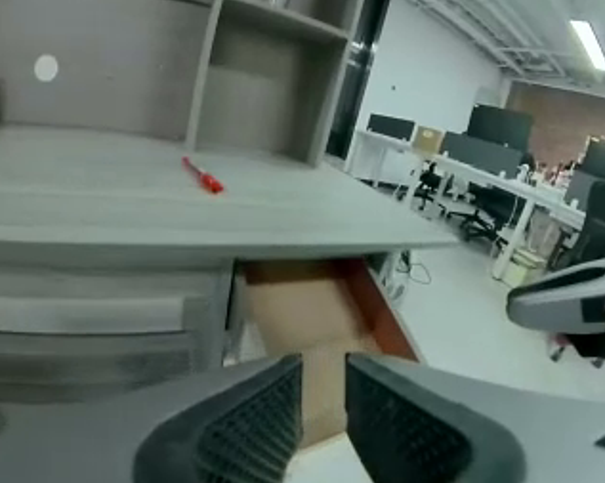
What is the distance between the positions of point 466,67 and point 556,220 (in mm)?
3469

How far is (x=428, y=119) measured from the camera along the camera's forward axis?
403.3 cm

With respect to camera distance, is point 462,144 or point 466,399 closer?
point 466,399

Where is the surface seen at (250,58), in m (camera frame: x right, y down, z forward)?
(-0.115, -0.382, 0.533)

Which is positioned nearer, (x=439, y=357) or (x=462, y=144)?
(x=439, y=357)

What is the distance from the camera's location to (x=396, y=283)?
4.580 ft

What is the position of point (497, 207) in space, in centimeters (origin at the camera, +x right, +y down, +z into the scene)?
(200.3, -32.9, 256.1)

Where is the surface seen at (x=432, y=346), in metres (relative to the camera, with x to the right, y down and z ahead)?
(0.629, 0.530, 1.302)

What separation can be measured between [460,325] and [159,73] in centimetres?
175.6

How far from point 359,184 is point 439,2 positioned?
4054 millimetres

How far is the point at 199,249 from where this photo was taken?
211mm

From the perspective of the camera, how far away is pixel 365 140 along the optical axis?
12.532 ft

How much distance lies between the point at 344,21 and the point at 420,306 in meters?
1.527

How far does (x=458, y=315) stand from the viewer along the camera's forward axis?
1568 millimetres

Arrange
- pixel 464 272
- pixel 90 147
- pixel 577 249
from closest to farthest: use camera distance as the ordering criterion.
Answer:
1. pixel 90 147
2. pixel 577 249
3. pixel 464 272

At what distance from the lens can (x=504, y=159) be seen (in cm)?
196.7

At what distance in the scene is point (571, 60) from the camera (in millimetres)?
2775

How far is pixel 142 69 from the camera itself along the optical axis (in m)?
0.468

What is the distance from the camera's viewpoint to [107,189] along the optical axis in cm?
25.2

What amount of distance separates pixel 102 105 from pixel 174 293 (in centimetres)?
45.7

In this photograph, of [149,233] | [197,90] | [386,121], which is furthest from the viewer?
[386,121]

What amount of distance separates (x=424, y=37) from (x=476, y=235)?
2923 mm

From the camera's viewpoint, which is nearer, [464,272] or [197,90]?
[197,90]
